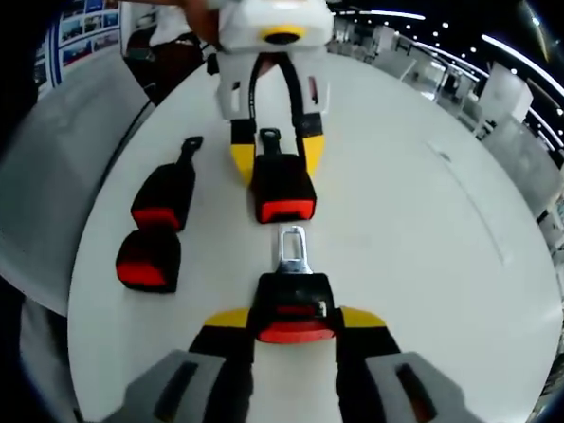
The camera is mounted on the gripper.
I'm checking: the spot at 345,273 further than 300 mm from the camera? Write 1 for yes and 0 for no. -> 0
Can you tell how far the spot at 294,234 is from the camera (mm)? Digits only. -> 171
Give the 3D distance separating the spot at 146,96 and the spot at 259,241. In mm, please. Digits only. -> 437
